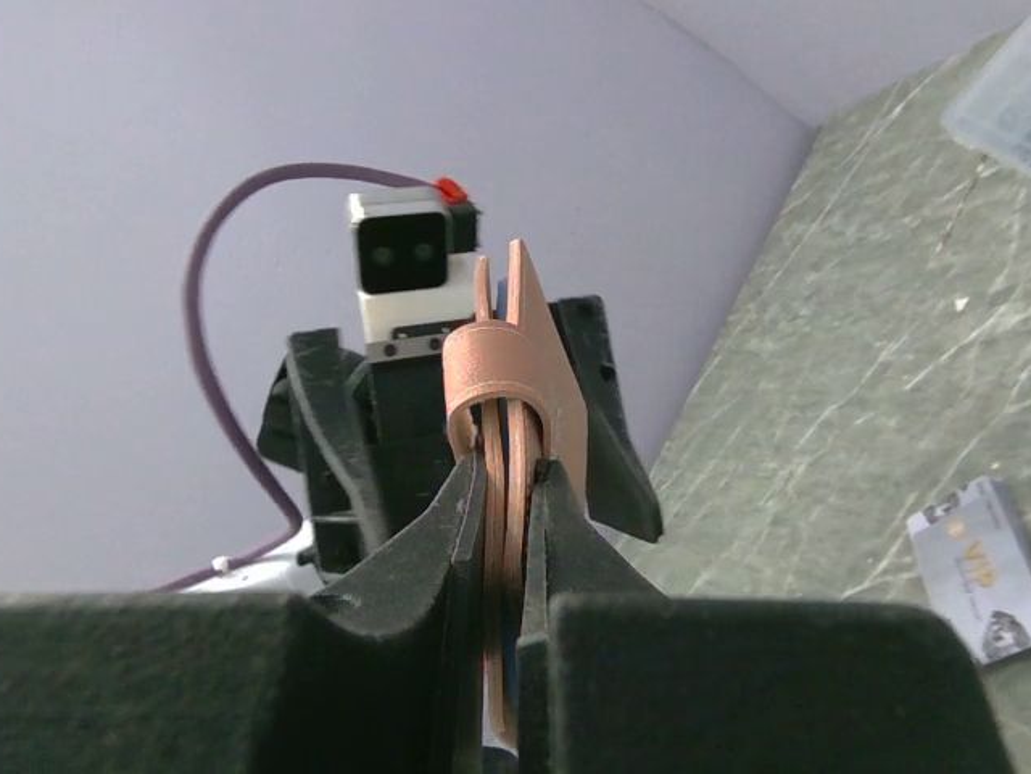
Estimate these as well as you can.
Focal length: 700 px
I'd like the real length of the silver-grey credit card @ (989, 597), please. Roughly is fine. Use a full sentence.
The estimate for the length of the silver-grey credit card @ (989, 597) is 89mm.
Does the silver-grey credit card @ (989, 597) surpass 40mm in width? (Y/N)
Y.
